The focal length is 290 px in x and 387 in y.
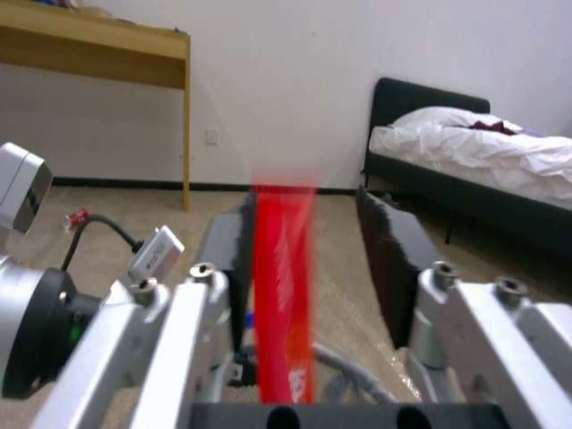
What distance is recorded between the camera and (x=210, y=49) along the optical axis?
2124mm

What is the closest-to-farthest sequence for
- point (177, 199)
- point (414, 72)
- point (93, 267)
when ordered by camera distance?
point (93, 267), point (177, 199), point (414, 72)

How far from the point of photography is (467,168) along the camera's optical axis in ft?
5.78

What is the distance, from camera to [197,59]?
6.925 ft

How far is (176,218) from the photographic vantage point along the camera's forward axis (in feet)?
5.67

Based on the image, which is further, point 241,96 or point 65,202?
point 241,96

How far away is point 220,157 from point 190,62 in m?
0.55

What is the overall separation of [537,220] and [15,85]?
3.00 m

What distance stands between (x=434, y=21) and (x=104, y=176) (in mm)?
2989

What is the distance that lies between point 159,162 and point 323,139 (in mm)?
1347

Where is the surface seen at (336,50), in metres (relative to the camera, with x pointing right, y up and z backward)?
(0.417, 1.052, -2.446)

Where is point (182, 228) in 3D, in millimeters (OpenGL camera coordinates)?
(-581, -51, -1620)

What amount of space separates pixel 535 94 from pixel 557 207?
2.75 meters

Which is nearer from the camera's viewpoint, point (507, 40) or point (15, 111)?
point (15, 111)

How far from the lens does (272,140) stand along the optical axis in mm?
2419

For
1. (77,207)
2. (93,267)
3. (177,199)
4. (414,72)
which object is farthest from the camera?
(414,72)

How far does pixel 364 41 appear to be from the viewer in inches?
98.88

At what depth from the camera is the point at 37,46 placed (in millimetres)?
1700

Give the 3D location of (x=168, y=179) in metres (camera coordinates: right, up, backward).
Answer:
(-0.897, 0.209, -2.195)

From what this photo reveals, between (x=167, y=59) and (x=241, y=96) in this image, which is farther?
(x=241, y=96)

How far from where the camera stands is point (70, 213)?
5.264ft

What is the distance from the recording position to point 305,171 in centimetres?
257.1

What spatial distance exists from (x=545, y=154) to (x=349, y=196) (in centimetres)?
146.5
